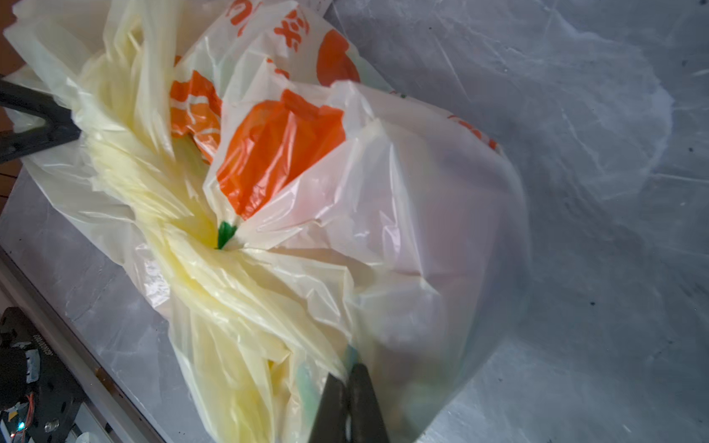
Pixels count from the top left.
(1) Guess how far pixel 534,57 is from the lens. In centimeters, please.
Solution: Maybe 20.8 cm.
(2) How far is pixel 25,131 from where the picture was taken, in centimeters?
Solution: I'd say 13.7 cm.
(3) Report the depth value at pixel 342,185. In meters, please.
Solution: Around 0.091 m.
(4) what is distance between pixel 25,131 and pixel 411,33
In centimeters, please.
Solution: The distance is about 26.4 cm.
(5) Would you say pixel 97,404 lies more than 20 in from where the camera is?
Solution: no
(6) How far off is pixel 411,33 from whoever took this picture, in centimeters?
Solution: Its depth is about 24.7 cm.
